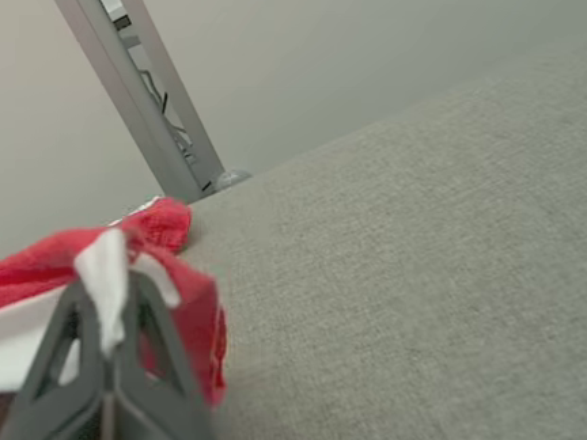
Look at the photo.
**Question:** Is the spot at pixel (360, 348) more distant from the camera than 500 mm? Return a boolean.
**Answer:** False

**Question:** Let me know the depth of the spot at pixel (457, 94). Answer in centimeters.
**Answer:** Around 38.6 cm.

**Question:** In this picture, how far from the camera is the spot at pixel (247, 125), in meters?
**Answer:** Maybe 0.673 m.

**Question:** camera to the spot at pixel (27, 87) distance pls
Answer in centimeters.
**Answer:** It's roughly 60.1 cm from the lens.

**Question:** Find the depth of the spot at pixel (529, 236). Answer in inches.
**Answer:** Roughly 10.4 in from the viewpoint.

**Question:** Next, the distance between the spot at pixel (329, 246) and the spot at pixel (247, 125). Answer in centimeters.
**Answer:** Estimated: 39.2 cm.

